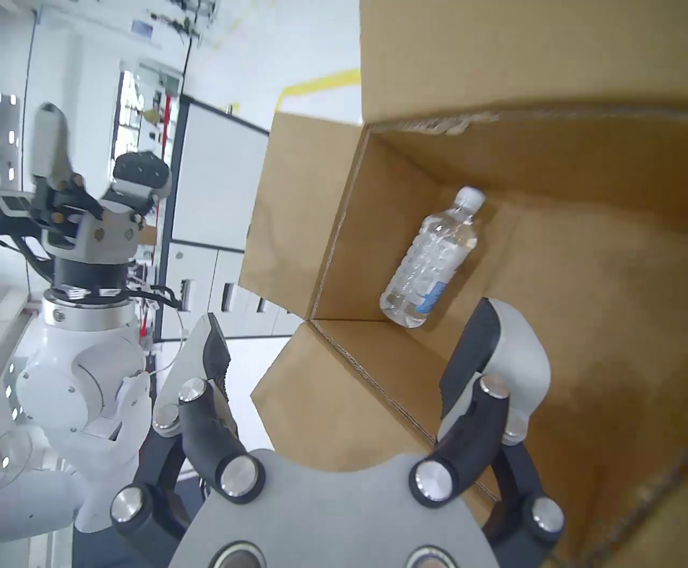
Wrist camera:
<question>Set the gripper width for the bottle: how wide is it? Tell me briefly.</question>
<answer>Roughly 2.5 inches.</answer>
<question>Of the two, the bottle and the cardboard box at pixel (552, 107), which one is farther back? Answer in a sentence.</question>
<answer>The bottle is deeper.</answer>
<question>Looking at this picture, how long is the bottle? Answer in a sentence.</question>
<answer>I make the bottle about 7.5 inches.</answer>
